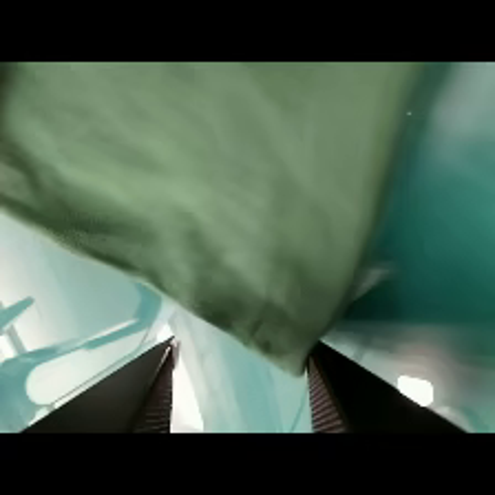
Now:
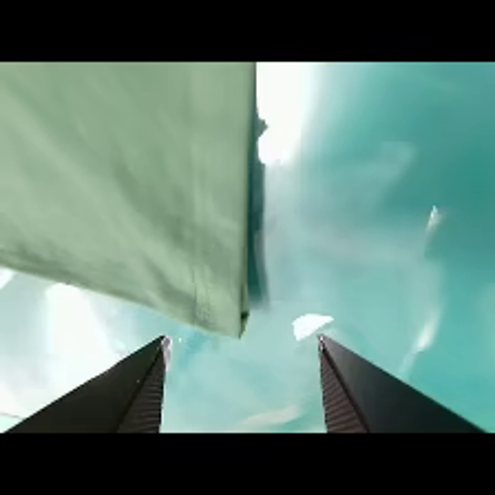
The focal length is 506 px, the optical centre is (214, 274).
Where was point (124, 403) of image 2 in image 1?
on the gripper
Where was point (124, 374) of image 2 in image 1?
on the gripper
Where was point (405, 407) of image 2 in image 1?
on the gripper
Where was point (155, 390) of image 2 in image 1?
on the gripper
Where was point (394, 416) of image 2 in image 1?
on the gripper
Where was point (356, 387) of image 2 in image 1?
on the gripper
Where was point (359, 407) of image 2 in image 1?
on the gripper
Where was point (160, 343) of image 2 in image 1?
on the gripper
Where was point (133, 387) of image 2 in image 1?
on the gripper
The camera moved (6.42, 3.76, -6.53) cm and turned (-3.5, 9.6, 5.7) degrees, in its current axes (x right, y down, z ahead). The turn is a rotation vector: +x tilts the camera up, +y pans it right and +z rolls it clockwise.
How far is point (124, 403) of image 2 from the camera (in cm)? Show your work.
Match in image 1: it moves with the camera, so can't triangulate
Depth ≈ 12.1 cm
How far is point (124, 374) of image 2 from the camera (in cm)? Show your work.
Match in image 1: it moves with the camera, so can't triangulate
Depth ≈ 13.3 cm
